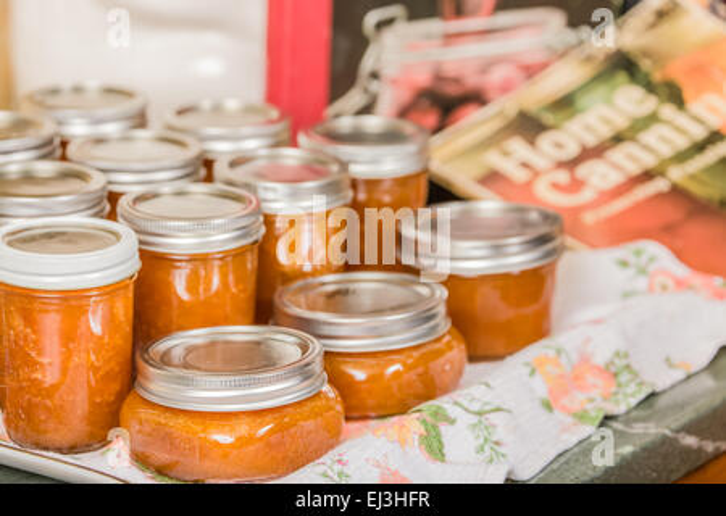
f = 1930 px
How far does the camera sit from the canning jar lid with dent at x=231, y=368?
754 mm.
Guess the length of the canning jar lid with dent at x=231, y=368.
71 mm.
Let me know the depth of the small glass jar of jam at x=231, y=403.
733 mm.
